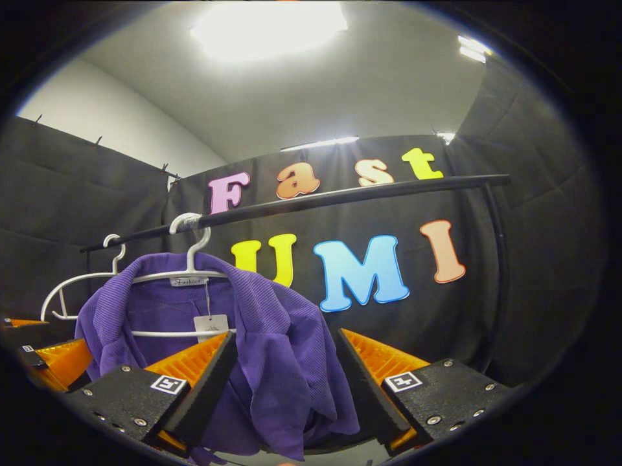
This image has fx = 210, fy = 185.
- Depth check: is pixel [282, 112] in front of pixel [190, 290] from the camera's point of view? (yes/no)
- No
- Which one is deeper in the image, pixel [157, 123] or the jacket at [272, 336]?
- My answer is pixel [157, 123].
- Quick one: depth of pixel [203, 138], in m? Round it.
- Close to 2.2 meters.
- What's the camera depth reading for pixel [162, 267], in m? Round it.
- It's about 0.2 meters away.
- Camera-to-pixel [317, 102] range, in m? Round it.
- 1.8 meters or so.
- I need the actual distance from pixel [282, 112] to the jacket at [272, 336], not the on-screen one. Give it in m. Round it.
- Estimated: 2.4 meters.
- how far away is pixel [317, 102] from pixel [190, 290]
Give it in m. Round it.
- ~2.3 meters
- Give the depth of pixel [383, 149] relative to the camera. Give it in m. Round it.
- 1.0 meters.
